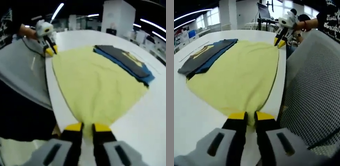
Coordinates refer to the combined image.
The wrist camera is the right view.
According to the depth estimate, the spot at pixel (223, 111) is 121 mm from the camera.
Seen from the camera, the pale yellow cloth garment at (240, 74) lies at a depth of 188 mm.
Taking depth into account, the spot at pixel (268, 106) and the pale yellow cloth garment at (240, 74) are 109 mm apart.
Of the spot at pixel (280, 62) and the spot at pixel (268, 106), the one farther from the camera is the spot at pixel (280, 62).
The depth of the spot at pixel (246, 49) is 291 mm.
